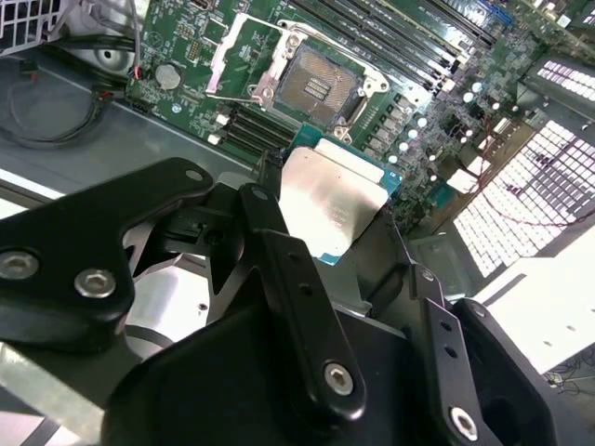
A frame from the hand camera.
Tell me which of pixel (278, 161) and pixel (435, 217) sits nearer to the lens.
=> Pixel (278, 161)
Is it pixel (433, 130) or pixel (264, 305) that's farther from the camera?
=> Pixel (433, 130)
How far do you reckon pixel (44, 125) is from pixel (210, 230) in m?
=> 0.213 meters
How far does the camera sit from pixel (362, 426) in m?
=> 0.065 meters
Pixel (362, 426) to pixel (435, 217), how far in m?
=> 0.320 meters
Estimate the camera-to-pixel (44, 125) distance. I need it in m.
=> 0.248 meters
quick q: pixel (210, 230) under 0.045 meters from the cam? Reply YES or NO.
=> NO
